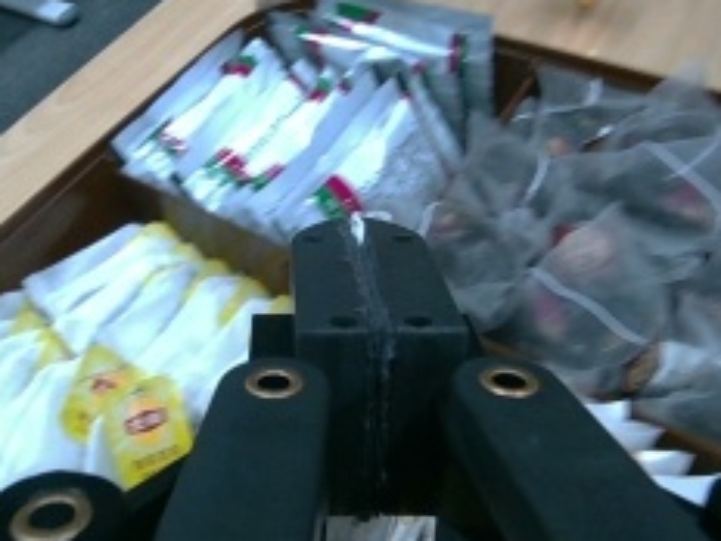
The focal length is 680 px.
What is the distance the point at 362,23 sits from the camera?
30.2 centimetres

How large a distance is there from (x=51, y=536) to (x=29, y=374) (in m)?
0.197

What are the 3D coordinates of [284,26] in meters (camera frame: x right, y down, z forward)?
(-0.033, -0.104, 0.289)

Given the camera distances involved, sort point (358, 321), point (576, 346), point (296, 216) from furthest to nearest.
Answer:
point (296, 216) > point (576, 346) > point (358, 321)

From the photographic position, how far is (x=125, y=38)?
0.421 meters

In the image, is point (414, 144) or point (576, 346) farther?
point (414, 144)

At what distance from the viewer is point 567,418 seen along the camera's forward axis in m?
0.074

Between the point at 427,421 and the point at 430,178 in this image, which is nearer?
the point at 427,421

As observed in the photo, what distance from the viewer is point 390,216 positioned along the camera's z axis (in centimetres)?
24.2

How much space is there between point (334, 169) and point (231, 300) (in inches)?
2.37

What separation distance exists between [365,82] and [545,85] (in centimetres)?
6.8

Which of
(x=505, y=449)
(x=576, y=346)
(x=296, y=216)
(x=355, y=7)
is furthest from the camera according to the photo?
(x=355, y=7)

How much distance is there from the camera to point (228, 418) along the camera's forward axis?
0.233 feet

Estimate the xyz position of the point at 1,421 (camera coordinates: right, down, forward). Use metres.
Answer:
(-0.121, 0.051, 0.215)

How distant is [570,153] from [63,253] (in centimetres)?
19.3

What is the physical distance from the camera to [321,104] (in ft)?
0.870

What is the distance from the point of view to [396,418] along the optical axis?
9.1 centimetres

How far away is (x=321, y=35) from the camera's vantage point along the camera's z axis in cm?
28.2

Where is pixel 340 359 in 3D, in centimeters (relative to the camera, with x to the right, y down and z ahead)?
(-0.3, 1.2, 8.9)

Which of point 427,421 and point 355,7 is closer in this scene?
point 427,421

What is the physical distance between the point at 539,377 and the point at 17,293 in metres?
0.224

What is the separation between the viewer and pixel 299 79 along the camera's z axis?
28.2 centimetres

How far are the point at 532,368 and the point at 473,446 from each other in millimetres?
16
